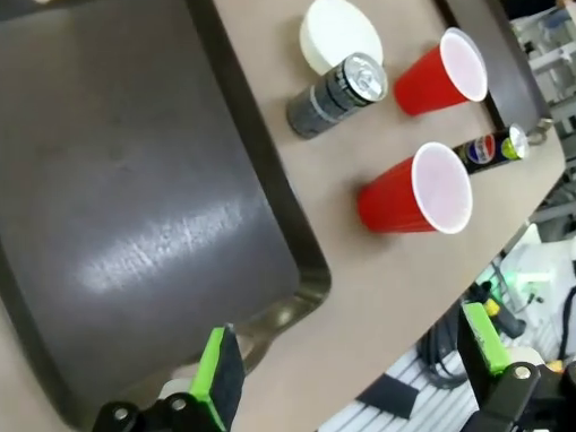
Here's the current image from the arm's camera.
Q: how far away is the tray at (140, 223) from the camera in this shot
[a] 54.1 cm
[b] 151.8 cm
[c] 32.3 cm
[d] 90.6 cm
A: c
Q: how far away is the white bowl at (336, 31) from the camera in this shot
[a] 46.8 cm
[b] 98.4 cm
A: a
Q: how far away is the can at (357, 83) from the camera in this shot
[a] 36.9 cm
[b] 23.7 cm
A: a
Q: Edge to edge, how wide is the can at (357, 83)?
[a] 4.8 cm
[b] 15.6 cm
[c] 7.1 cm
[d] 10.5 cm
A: a
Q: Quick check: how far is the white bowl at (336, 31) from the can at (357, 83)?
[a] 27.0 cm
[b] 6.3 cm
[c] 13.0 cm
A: c
